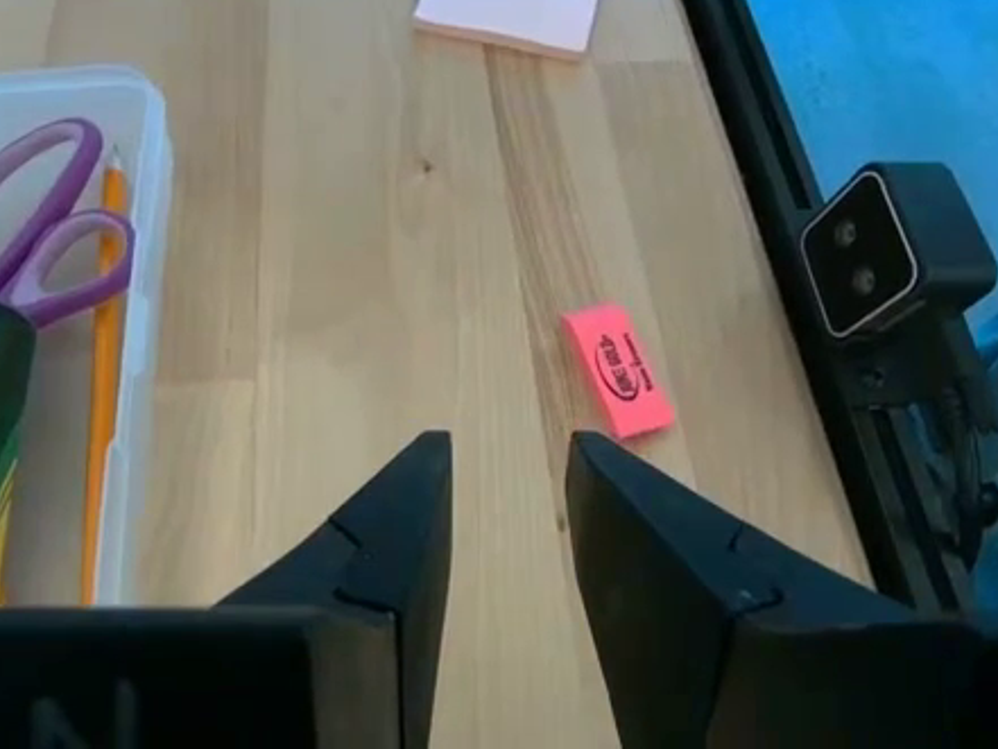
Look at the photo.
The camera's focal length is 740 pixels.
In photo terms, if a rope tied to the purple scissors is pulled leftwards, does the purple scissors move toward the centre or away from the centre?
Away from the centre.
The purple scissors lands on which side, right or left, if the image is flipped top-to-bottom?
Left.
